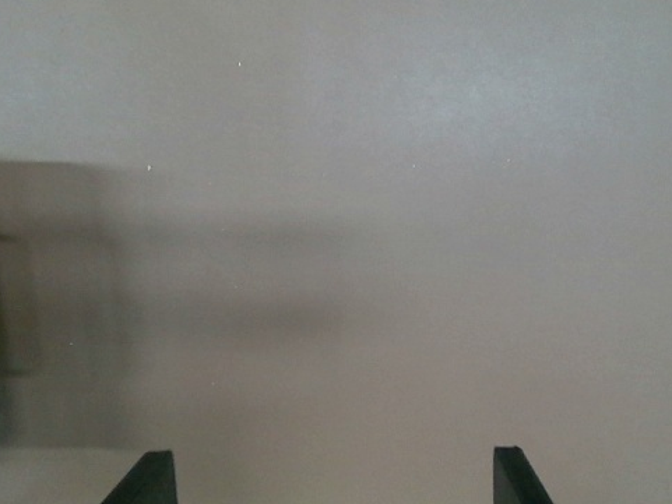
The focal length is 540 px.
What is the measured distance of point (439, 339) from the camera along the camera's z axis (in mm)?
635

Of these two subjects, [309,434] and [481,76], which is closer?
[481,76]

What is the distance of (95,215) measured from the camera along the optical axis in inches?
25.40

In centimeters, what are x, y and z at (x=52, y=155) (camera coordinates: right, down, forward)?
(-32.2, -11.0, 63.6)

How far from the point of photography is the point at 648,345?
61.3 centimetres

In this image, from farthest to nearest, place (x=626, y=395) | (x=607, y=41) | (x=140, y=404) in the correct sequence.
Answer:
(x=140, y=404) → (x=626, y=395) → (x=607, y=41)

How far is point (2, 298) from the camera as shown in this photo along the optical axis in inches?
26.55

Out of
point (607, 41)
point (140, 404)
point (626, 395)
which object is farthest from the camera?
point (140, 404)

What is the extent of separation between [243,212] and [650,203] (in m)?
0.461

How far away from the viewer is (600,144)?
57.9cm

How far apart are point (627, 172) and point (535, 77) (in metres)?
0.148

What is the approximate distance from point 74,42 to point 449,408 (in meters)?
0.599

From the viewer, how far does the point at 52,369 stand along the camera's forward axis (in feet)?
2.252

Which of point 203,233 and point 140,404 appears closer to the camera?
point 203,233

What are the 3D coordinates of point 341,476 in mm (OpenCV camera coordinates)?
(8, 285, 679)

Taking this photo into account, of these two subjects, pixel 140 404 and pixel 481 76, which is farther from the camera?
pixel 140 404

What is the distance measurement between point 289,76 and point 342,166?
11.4 cm

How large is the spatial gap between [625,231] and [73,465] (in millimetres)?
740

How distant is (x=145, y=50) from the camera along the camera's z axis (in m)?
0.606

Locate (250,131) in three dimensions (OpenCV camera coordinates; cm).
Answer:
(-9.4, -13.4, 61.1)

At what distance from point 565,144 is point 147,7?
18.83 inches

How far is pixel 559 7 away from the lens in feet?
1.829

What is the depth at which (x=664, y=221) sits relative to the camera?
0.587m
